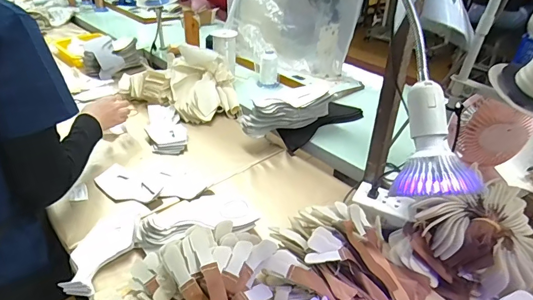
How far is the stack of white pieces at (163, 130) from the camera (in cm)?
101.9
